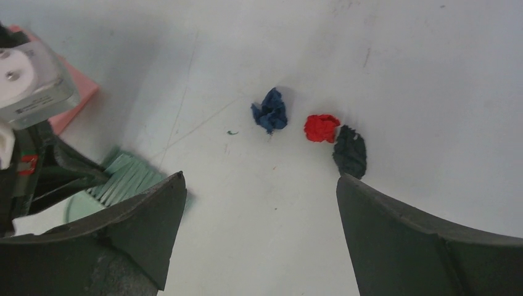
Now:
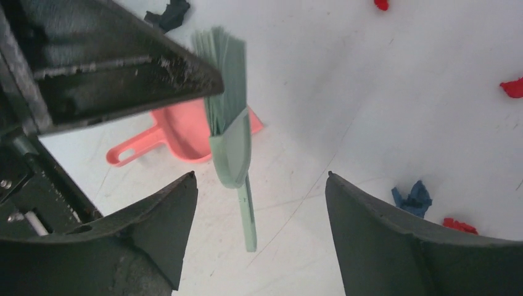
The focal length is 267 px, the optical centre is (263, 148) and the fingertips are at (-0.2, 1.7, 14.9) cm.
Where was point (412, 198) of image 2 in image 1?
[264, 105]
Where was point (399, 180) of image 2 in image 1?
[256, 96]
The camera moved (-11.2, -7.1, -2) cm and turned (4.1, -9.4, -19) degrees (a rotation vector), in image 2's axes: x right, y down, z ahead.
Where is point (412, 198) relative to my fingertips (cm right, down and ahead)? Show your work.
Match in image 1: (264, 105)
Lens distortion: small
Corrected for the turn = (264, 105) rotated by (-4.1, 9.4, 19) degrees = (318, 133)
Parallax in x = 318 - 412 = -94 px
Pixels from centre = 318 - 263 = 55 px
Depth = (focal length · move right - pixels from centre · move ahead) / parallax = (267 · (-11.2) - 55 · (-2)) / (-94) = (-2990.4 - (-110)) / (-94) = -2880.4 / (-94) = 30.6 cm
Right of the camera ≈ 17.3 cm
Down from the camera ≈ 5.8 cm
From the fingertips = (right, down, depth) - fingertips = (17.3, 5.8, 30.6) - (-0.2, 1.7, 14.9) = (17.5, 4.1, 15.7) cm
Between the fingers? no
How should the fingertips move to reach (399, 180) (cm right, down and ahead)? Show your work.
Match in image 1: (256, 96)
Lens distortion: small
Corrected for the turn = (256, 96) rotated by (-4.1, 9.4, 19) degrees = (313, 122)
Parallax in x = 313 - 399 = -86 px
Pixels from centre = 313 - 263 = 50 px
Depth = (focal length · move right - pixels from centre · move ahead) / parallax = (267 · (-11.2) - 50 · (-2)) / (-86) = (-2990.4 - (-100)) / (-86) = -2890.4 / (-86) = 33.6 cm
Right of the camera ≈ 17.2 cm
Down from the camera ≈ 4.2 cm
From the fingertips = (right, down, depth) - fingertips = (17.2, 4.2, 33.6) - (-0.2, 1.7, 14.9) = (17.4, 2.5, 18.7) cm
Between the fingers? no
